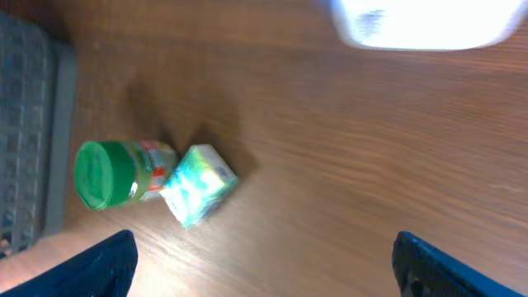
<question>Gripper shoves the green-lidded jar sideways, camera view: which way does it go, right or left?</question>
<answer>left</answer>
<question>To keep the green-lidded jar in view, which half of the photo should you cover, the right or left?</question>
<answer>right</answer>
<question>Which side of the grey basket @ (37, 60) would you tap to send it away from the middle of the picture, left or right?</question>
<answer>right</answer>
